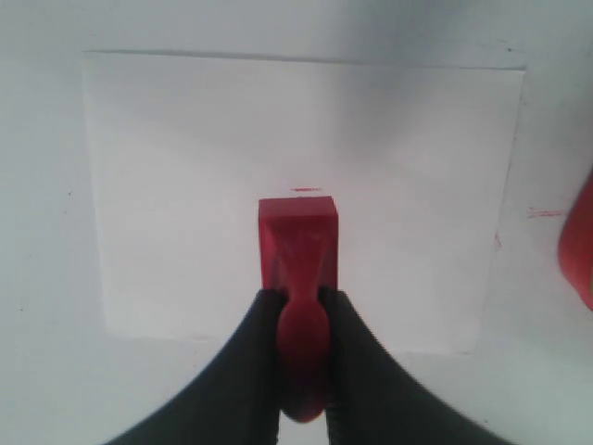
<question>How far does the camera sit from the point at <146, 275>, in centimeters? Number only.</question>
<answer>17.6</answer>
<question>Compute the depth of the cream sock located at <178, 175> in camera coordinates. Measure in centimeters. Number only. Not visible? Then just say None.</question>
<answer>None</answer>
